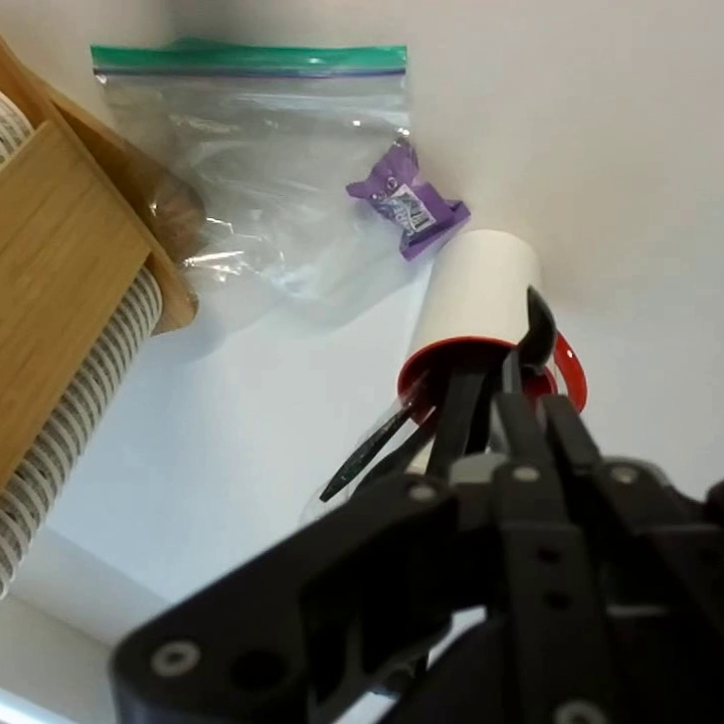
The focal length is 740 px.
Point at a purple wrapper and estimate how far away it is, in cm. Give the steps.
Location: (405, 199)
Edge pixels: (375, 164), (443, 241)
Apparent size = sqrt((443 - 375)**2 + (241 - 164)**2) = 103 px
Actual size ~ 6.2 cm
Depth = focal length * actual size / apparent size = 740 * 6.2 / 103 = 44.5 cm
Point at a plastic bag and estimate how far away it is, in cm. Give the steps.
Location: (266, 124)
Edge pixels: (250, 46), (251, 275)
Apparent size = sqrt((251 - 250)**2 + (275 - 46)**2) = 229 px
Actual size ~ 14.3 cm
Depth = focal length * actual size / apparent size = 740 * 14.3 / 229 = 46.2 cm
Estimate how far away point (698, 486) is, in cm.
59.6
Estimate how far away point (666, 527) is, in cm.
10.6
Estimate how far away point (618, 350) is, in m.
0.510
